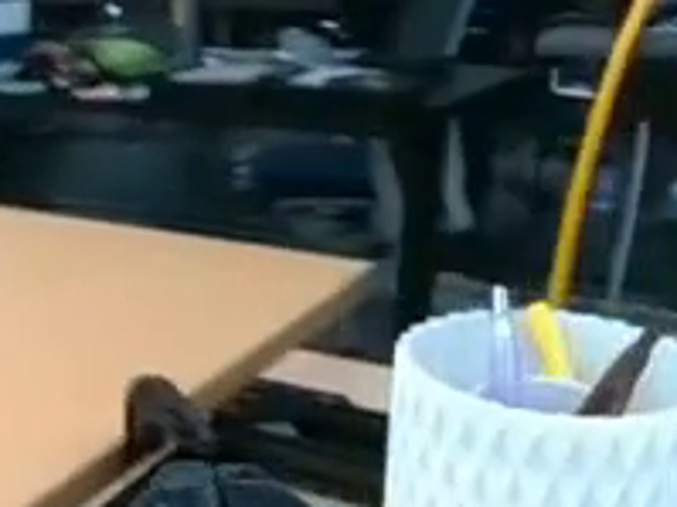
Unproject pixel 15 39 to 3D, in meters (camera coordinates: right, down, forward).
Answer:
(-0.697, -0.469, 2.335)

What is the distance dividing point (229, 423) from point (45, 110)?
1737mm

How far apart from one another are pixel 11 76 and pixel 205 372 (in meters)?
1.744

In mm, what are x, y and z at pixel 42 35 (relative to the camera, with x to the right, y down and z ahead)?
(-656, -488, 2407)

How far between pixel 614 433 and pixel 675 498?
0.041 meters

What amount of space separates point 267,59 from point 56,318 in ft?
5.018

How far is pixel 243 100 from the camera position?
209.0cm

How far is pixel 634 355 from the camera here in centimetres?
45.9

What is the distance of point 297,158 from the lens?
2.698 meters

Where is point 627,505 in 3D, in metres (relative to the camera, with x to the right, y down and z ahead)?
(0.097, 0.088, 0.410)

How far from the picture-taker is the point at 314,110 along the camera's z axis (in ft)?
6.856

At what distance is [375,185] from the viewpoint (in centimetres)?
269.9

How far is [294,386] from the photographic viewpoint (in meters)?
0.662

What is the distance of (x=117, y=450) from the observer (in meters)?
0.623

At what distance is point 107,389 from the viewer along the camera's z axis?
27.59 inches

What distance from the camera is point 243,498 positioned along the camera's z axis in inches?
3.76
